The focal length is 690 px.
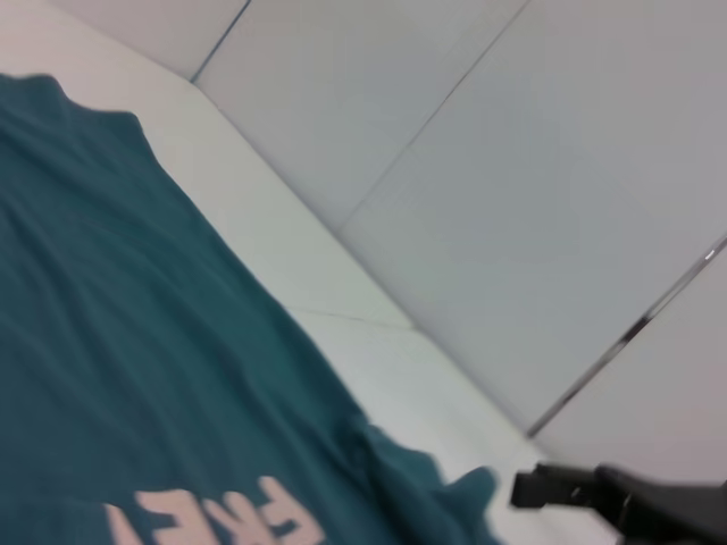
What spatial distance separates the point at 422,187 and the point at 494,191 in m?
0.10

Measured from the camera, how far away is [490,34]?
3.021 feet

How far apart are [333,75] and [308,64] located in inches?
2.00

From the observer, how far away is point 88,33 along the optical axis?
939mm

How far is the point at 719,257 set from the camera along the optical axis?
773 millimetres

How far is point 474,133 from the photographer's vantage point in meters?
0.92

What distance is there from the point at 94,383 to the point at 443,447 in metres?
0.36

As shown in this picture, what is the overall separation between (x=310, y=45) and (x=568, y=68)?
0.40m

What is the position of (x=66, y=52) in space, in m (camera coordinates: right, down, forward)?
(-0.335, -0.260, 0.809)

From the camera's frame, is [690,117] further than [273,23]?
No

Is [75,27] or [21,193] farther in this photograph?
[75,27]

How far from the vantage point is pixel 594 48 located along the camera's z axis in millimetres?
852

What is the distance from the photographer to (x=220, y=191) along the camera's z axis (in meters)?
0.79

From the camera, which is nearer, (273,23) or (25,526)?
(25,526)

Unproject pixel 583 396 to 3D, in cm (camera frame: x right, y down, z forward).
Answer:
(26.9, 14.2, 82.5)

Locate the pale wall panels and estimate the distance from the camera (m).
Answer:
[545,170], 0.868 m

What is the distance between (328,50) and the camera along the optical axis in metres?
1.04

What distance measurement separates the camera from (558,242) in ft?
2.80
